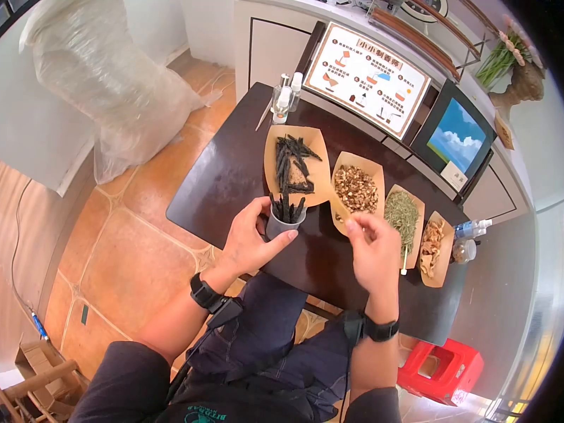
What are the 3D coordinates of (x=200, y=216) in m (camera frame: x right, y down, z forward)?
(-0.148, 0.009, 0.376)

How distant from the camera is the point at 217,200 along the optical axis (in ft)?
1.266

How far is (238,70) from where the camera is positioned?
641 mm

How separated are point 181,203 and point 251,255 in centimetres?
17.5

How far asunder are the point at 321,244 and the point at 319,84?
391mm

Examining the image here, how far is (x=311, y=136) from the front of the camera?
423 mm

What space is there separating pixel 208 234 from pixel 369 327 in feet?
1.021

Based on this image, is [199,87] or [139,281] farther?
[199,87]

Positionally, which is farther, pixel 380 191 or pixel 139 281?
pixel 139 281

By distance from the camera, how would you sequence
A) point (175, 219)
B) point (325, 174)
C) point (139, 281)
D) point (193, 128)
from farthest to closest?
point (193, 128)
point (139, 281)
point (325, 174)
point (175, 219)

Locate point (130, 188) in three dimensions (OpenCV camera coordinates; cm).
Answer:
(-77.7, -12.9, 91.3)

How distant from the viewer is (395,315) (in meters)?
0.246

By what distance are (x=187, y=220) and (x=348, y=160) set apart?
34.0 centimetres

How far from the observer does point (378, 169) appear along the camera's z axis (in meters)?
0.424

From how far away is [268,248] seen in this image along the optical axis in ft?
1.032

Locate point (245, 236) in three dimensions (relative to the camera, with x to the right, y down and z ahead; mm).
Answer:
(-53, 36, 309)

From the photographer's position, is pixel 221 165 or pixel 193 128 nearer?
pixel 221 165

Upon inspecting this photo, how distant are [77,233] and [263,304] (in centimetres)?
113.6

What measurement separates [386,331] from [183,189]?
0.420 m

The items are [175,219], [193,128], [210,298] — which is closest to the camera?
[210,298]

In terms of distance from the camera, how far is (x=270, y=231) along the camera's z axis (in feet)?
1.185

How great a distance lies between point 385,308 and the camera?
9.49 inches

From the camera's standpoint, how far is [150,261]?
0.885 metres
